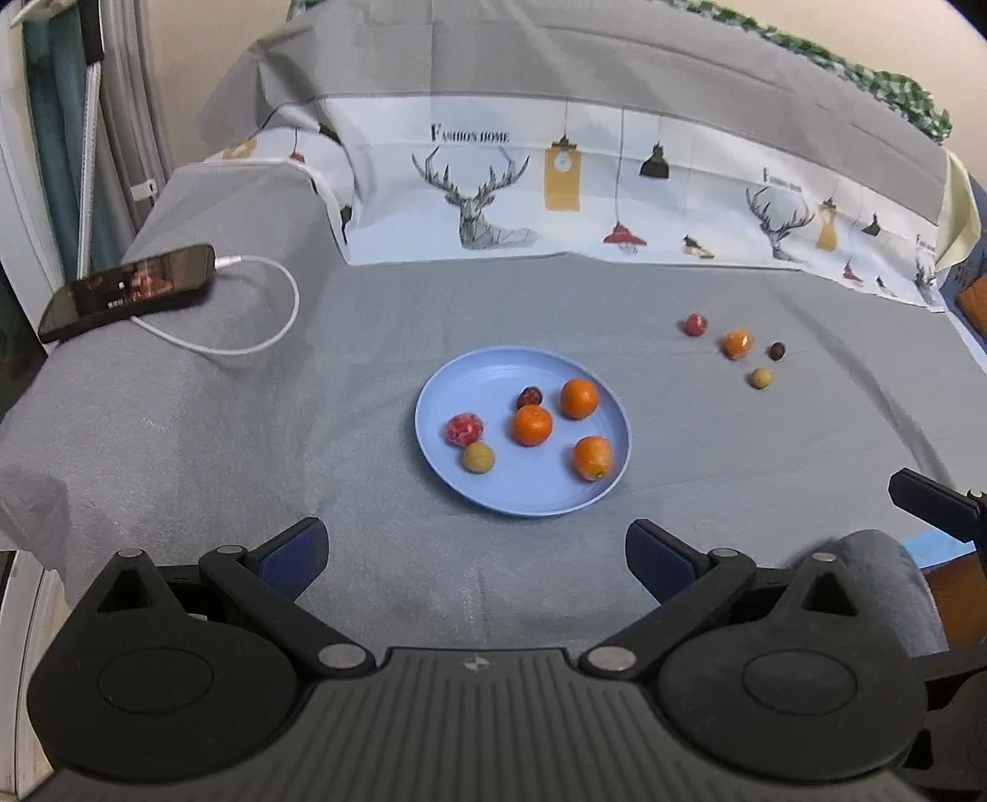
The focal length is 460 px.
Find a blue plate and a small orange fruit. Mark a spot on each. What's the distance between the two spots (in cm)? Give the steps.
Blue plate: pixel (529, 483), depth ~ 39.1 cm
Small orange fruit: pixel (532, 421), depth ~ 40.7 cm
Gap across the image ~ 5.3 cm
Depth gap = 40.7 - 39.1 = 1.6 cm
Total distance = sqrt(gap across the image**2 + depth gap**2) = sqrt(5.3**2 + 1.6**2) = 5.5 cm
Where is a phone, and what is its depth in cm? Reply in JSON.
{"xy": [173, 279], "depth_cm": 28.2}
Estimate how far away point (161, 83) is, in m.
0.616
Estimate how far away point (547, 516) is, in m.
0.361
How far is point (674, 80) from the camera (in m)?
0.573
